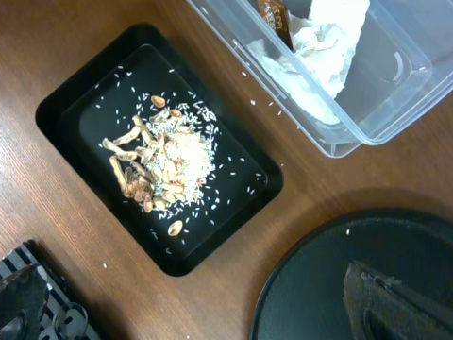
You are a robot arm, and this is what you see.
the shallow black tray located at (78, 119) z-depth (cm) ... 40.6
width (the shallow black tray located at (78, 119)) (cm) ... 27.6
